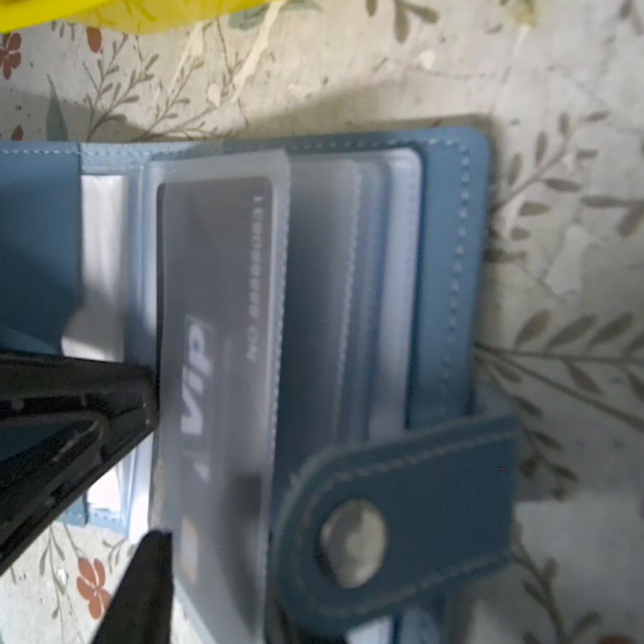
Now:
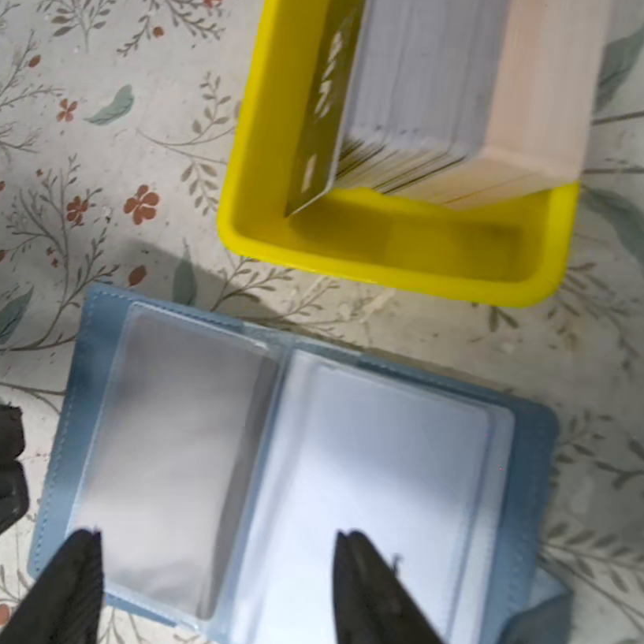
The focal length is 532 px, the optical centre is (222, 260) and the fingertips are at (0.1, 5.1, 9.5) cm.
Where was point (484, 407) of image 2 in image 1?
[372, 157]
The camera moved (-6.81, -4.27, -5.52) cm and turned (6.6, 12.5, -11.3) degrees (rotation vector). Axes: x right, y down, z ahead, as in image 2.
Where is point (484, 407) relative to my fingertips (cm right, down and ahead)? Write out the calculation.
Same point in image 1: (372, 157)
Lens distortion: small
Corrected for the turn = (372, 157) rotated by (-6.6, -12.5, 11.3) degrees = (262, 241)
Disparity in x = 262 - 484 = -222 px
Pixels from centre = 262 - 222 = 40 px
Depth = (focal length * move right - pixels from centre * move ahead) / disparity = (532 * (-6.81) - 40 * (-5.52)) / (-222) = (-3622.92 - (-220.8)) / (-222) = -3402.12 / (-222) = 15.3 cm
Right of the camera ~ 7.6 cm
Down from the camera ~ 3.9 cm
Offset = (right, down, depth) - fingertips = (7.6, 3.9, 15.3) - (0.1, 5.1, 9.5) = (7.5, -1.2, 5.8) cm
Would the fingertips close on that exact spot? no
